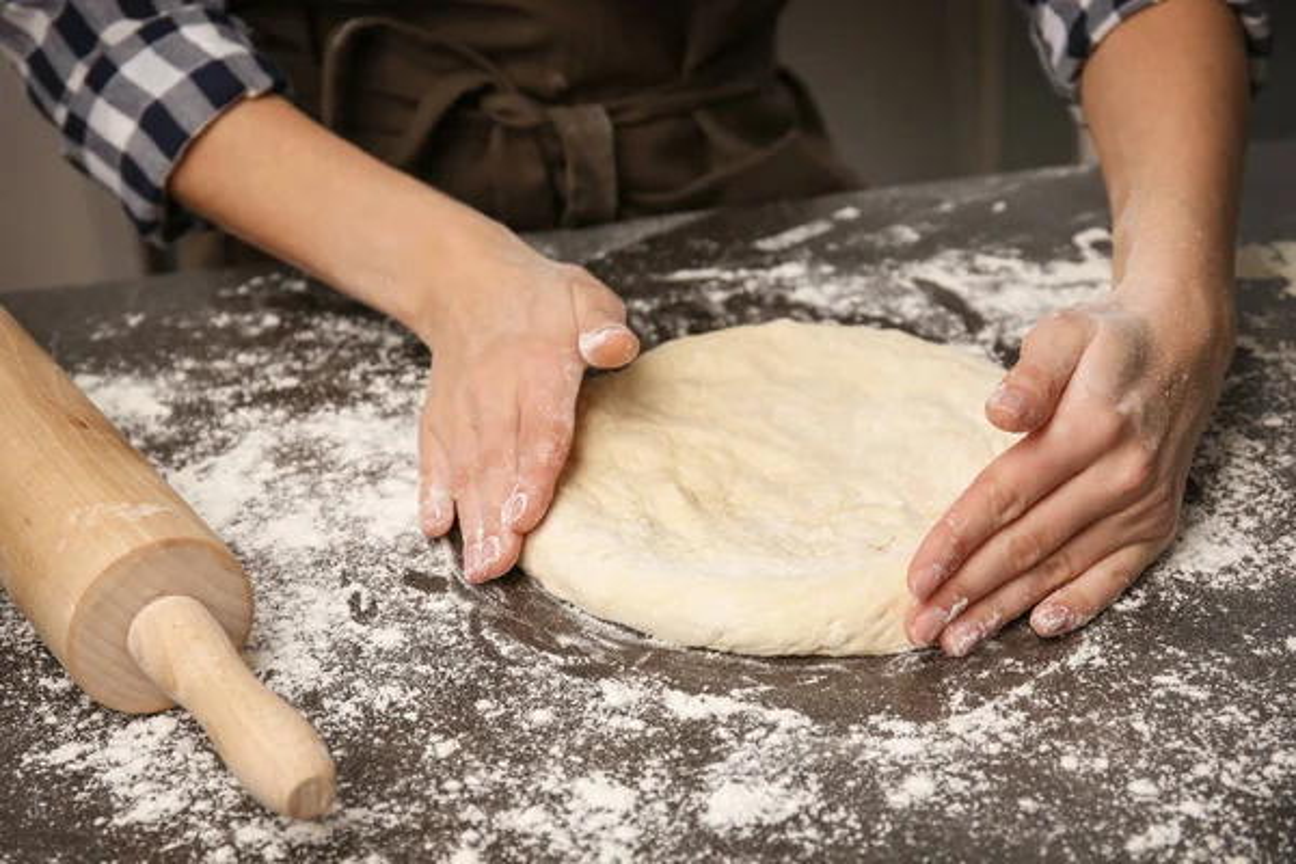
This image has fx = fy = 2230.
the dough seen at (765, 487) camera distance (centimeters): 90.5
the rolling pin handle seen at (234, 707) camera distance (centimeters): 73.8
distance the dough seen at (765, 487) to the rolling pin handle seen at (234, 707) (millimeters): 258
